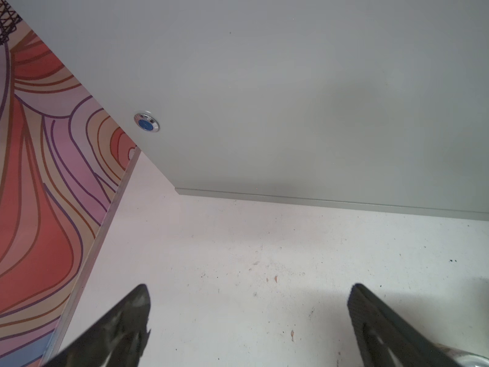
claw alignment to the small round lock at <147, 122>: Left by 4 inches, then up by 2 inches
gripper advance to level with the small round lock at <147, 122>: 7 inches
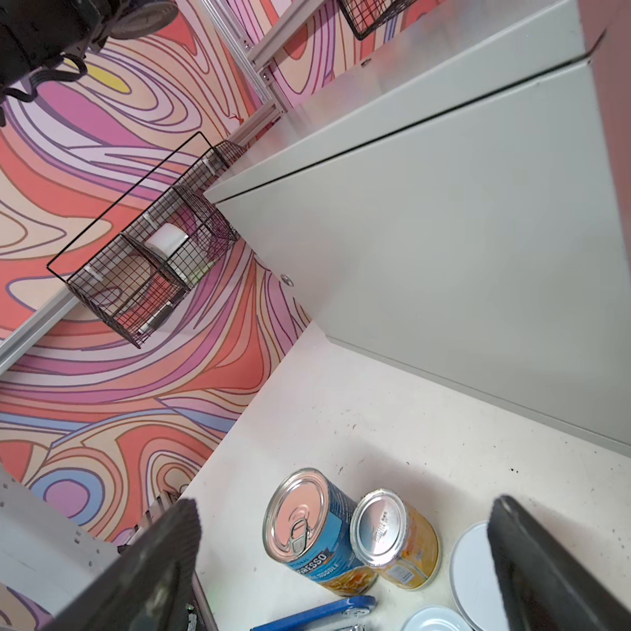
claw alignment to the blue-labelled can at <312, 530>: Left by 1 inch, then down by 9 inches
gripper advance to level with the blue-labelled can at <312, 530>: 6 inches
